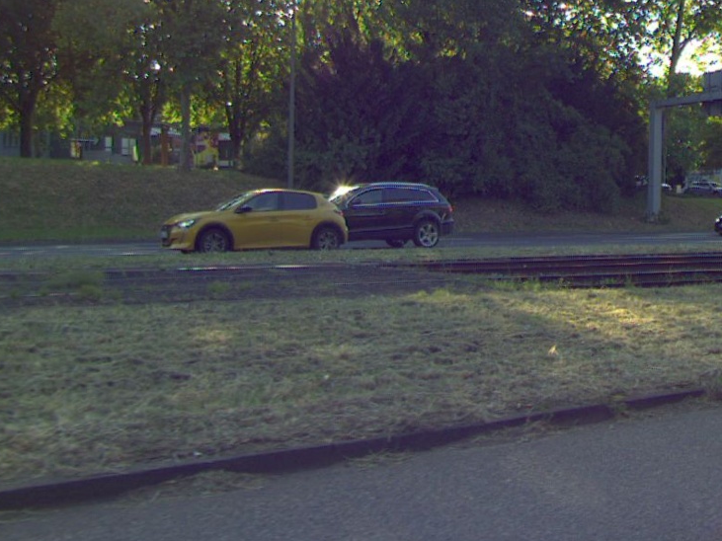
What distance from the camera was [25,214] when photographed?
35.7m

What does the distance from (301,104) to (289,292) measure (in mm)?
31196

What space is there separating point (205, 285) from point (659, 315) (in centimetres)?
575

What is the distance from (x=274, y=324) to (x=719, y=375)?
14.1ft

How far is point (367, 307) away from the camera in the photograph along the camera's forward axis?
10.5 m

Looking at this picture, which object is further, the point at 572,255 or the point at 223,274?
the point at 572,255

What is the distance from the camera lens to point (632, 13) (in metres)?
44.9

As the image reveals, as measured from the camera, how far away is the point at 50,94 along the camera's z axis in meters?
69.5

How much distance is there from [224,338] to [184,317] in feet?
3.89

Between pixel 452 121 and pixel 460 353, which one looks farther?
pixel 452 121

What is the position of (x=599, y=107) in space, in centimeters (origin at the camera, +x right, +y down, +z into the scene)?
(1218, -799, 4834)

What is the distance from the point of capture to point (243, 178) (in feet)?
136

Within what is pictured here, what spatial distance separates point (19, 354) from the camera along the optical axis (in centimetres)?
800

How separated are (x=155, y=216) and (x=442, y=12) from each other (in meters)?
15.2

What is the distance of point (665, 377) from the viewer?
22.9ft

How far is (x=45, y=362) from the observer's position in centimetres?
777

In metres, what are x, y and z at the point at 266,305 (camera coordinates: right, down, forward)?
(-0.99, 0.35, 10.56)

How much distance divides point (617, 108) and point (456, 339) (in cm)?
4392

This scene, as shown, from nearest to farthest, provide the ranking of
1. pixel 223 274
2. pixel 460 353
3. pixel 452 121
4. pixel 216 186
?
pixel 460 353
pixel 223 274
pixel 216 186
pixel 452 121

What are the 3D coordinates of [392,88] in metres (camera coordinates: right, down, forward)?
(1.44, -7.75, 42.74)

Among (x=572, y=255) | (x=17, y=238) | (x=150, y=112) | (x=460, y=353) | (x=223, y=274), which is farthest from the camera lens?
(x=150, y=112)

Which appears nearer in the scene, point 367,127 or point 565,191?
point 367,127

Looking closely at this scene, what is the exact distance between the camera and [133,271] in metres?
15.8
